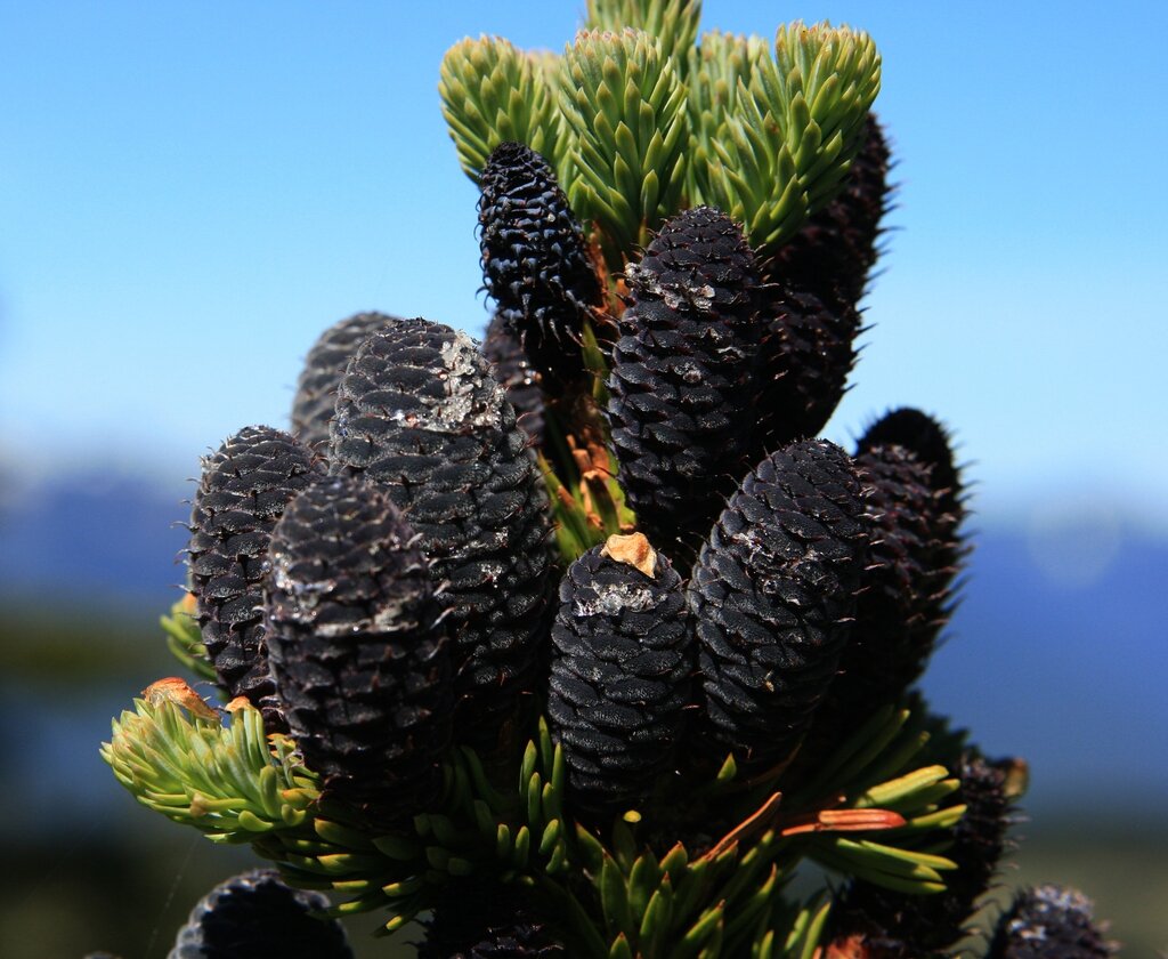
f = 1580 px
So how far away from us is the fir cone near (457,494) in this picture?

roughly 10 in

